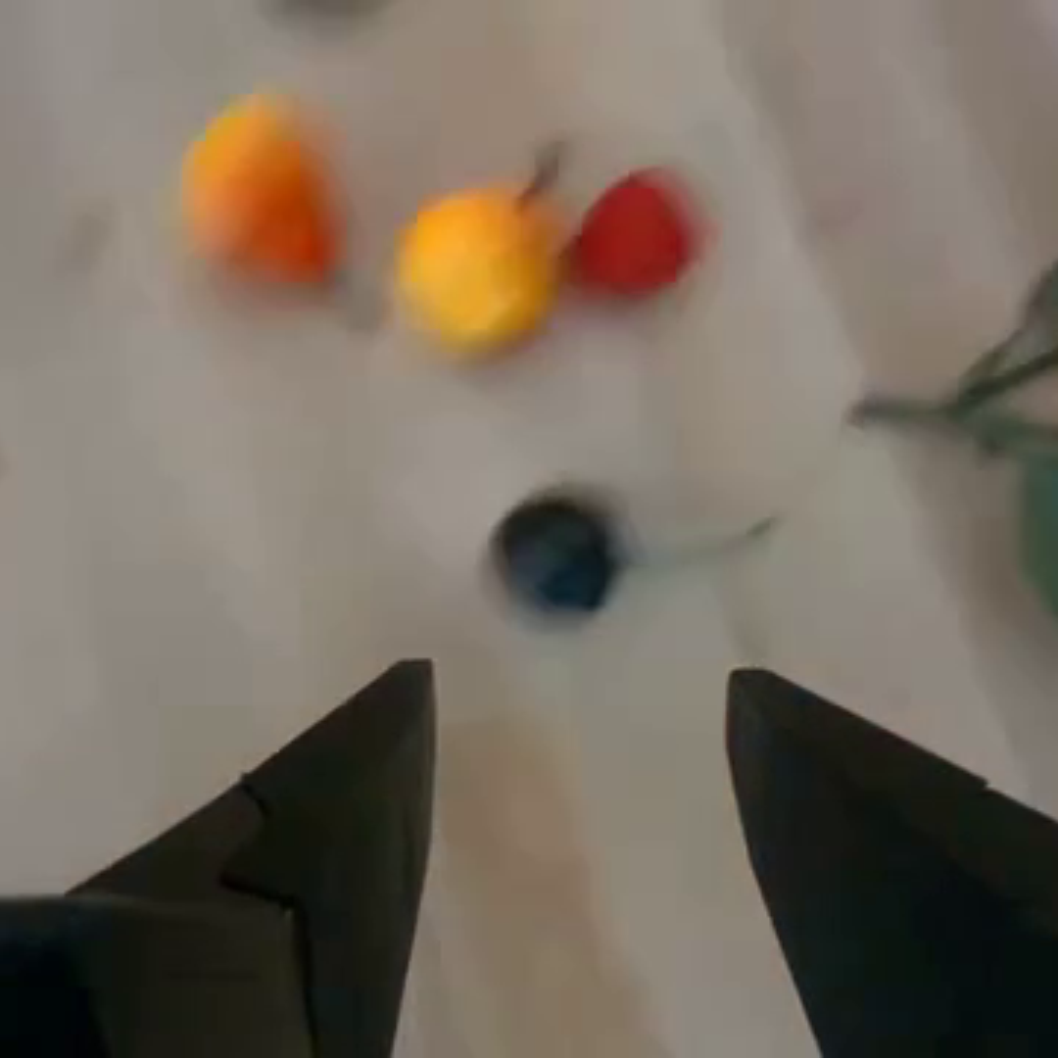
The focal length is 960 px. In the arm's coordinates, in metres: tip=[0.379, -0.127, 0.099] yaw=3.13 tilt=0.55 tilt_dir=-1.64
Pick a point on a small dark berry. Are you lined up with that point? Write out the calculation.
Small dark berry: pixel (556, 551)
Where the gripper would land: (533, 715)
Offset right in the image ≈ 0.004 m
Offset up in the image ≈ 0.029 m
Image right, in the arm's axes = (cos(yaw), sin(yaw)) = (cos(3.13), sin(3.13)) = (-1.000, 0.012)
Image up, in the arm's axes = (-sin(yaw), cos(yaw)) = (-0.012, -1.000)
Move = offset right × image right + offset up × image up = 0.004 × (-1.000, 0.012) + 0.029 × (-0.012, -1.000) = (-0.004, -0.029) m
Target = tip + move = (0.379, -0.127) + (-0.004, -0.029) = (0.375, -0.156) m
Length of the move = √((-0.004)² + (-0.029)²) = 0.029 m
Lined up (within 0.02 m)? 0.029 ≥ 0.02, so no
